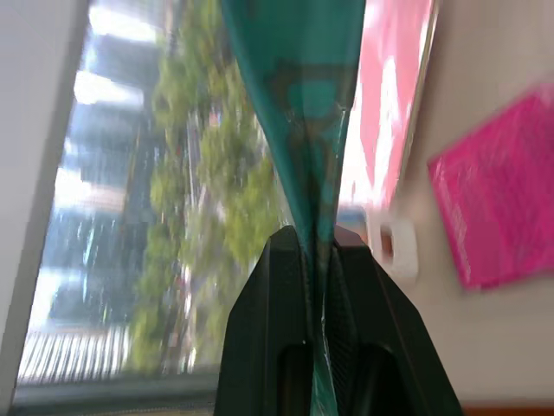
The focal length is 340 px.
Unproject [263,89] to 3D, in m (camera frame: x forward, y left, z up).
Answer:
(0.085, 0.003, 0.030)

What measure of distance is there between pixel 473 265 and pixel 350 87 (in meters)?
0.26

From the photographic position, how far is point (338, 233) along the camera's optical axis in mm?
81

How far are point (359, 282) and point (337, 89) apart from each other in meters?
0.05

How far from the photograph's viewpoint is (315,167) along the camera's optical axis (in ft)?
0.26

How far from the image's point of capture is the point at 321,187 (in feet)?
0.26

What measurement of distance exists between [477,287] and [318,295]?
272mm

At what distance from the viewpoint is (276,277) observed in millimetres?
68

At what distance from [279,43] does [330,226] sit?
49 mm

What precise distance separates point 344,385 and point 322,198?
1.52 inches

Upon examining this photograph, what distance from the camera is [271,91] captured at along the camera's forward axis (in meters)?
0.09

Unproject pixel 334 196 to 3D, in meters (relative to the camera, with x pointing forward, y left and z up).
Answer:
(0.078, -0.013, 0.003)

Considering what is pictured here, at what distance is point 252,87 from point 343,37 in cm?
2.8

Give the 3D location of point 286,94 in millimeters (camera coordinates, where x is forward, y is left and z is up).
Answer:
(85, -2, 28)

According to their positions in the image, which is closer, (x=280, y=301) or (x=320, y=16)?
(x=280, y=301)

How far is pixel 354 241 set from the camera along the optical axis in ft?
0.25

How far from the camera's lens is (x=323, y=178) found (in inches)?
3.11

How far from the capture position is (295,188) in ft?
0.26

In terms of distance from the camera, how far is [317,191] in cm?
7.8
